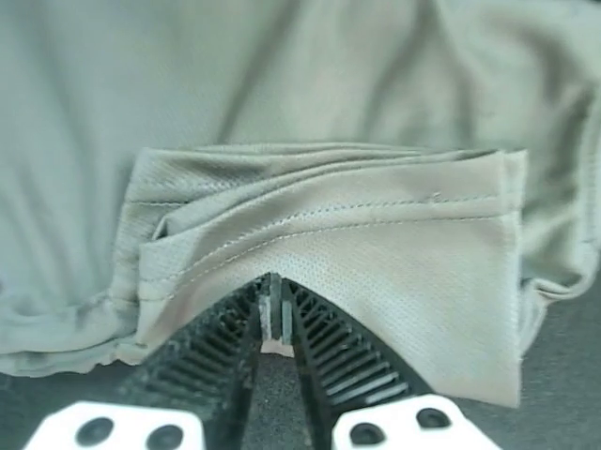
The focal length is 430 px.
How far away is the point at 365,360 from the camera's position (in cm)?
9.7

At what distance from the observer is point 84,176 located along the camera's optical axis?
0.150 m

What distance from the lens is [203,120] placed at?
0.476 ft

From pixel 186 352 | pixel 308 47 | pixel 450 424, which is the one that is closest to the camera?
pixel 450 424

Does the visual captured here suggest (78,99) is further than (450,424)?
Yes

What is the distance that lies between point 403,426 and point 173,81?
121mm

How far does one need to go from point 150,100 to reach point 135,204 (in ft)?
0.117

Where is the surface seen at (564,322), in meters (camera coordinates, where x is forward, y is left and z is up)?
(0.171, -0.107, -0.041)

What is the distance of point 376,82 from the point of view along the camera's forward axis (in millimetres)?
146

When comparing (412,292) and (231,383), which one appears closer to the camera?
(231,383)

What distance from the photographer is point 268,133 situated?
0.478 feet

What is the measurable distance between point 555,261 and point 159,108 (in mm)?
153

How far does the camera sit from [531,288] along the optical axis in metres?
0.160

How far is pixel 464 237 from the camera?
0.503ft

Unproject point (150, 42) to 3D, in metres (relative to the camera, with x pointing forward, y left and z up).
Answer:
(0.138, 0.047, 0.057)

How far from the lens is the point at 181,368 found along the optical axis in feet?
0.312

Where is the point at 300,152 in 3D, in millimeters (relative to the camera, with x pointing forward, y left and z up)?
(146, -1, 23)

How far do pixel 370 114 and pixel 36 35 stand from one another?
11.2cm

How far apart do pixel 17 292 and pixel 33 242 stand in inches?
0.83

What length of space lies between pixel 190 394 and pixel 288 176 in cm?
7.8

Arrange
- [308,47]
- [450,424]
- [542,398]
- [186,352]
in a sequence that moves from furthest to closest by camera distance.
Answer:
[542,398] > [308,47] > [186,352] > [450,424]

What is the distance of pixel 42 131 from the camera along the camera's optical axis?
0.145 metres
